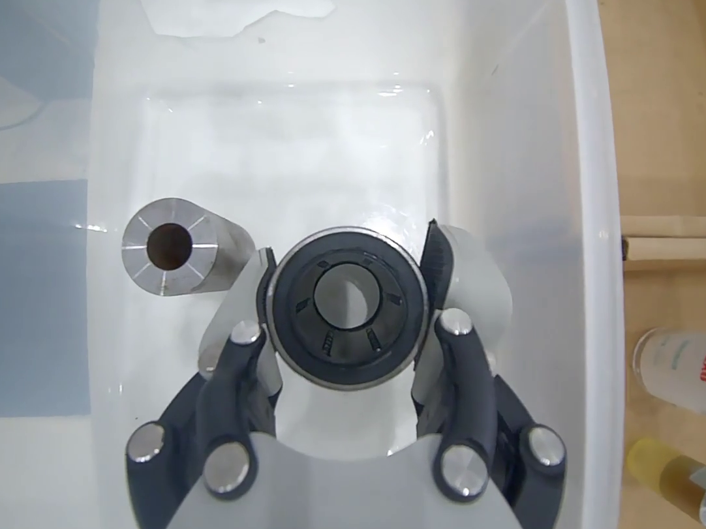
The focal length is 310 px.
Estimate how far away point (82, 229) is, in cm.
16.9
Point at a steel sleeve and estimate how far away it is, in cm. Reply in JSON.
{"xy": [171, 254], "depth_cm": 12.4}
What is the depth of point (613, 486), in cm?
6.7
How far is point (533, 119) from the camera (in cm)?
9.2
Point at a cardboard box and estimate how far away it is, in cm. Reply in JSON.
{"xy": [671, 85], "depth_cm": 17.3}
